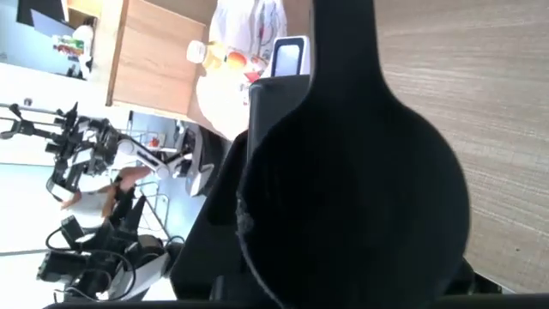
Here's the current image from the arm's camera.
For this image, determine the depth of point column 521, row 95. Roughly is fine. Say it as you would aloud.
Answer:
twenty-eight centimetres
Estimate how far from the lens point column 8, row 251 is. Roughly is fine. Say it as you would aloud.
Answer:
two hundred forty-four centimetres
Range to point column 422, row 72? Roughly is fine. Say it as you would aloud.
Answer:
thirty-five centimetres
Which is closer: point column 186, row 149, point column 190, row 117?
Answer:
point column 190, row 117
